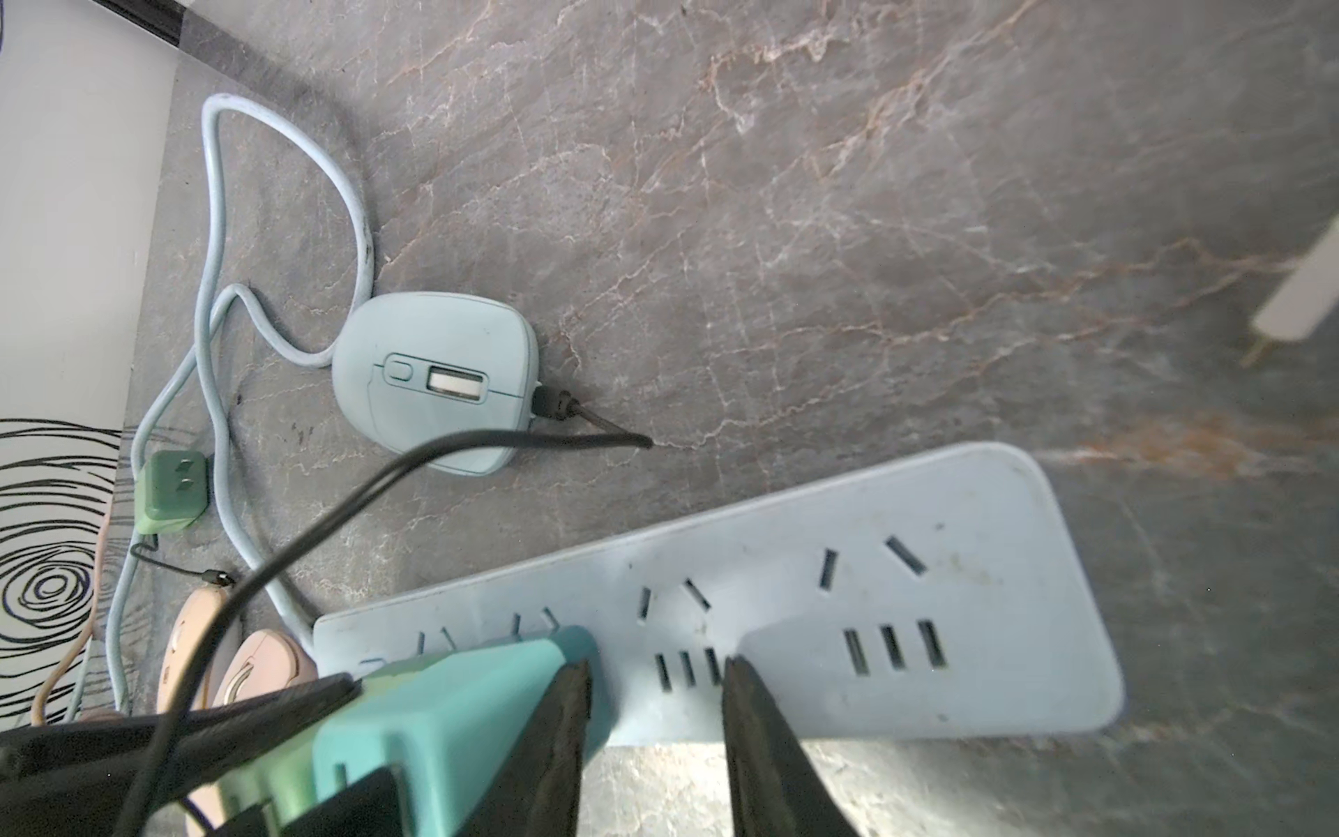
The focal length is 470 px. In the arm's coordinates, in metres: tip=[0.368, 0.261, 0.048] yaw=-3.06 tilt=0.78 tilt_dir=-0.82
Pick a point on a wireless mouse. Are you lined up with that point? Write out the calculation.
Wireless mouse: pixel (434, 370)
Spot straight below the gripper: (692, 659)
Offset right in the image ≈ -0.091 m
Offset up in the image ≈ 0.071 m
Image right, in the arm's axes = (cos(yaw), sin(yaw)) = (cos(-3.06), sin(-3.06)) = (-0.997, -0.082)
Image up, in the arm's axes = (-sin(yaw), cos(yaw)) = (0.082, -0.997)
Move = offset right · image right + offset up · image up = -0.091 · (-0.997, -0.082) + 0.071 · (0.082, -0.997) = (0.097, -0.063) m
New position = tip + move = (0.368, 0.261) + (0.097, -0.063) = (0.465, 0.198) m
Length of the move = √(0.097² + (-0.063)²) = 0.116 m
Lined up (within 0.02 m)? 0.116 ≥ 0.02, so no
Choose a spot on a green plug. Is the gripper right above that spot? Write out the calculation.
Green plug: pixel (174, 486)
Spot straight below the gripper: (692, 659)
Offset right in the image ≈ -0.375 m
Offset up in the image ≈ 0.031 m
Image right, in the arm's axes = (cos(yaw), sin(yaw)) = (cos(-3.06), sin(-3.06)) = (-0.997, -0.082)
Image up, in the arm's axes = (-sin(yaw), cos(yaw)) = (0.082, -0.997)
Move = offset right · image right + offset up · image up = -0.375 · (-0.997, -0.082) + 0.031 · (0.082, -0.997) = (0.376, 0.000) m
New position = tip + move = (0.368, 0.261) + (0.376, 0.000) = (0.744, 0.261) m
Length of the move = √(0.376² + 0.000²) = 0.376 m
Lined up (within 0.02 m)? 0.376 ≥ 0.02, so no
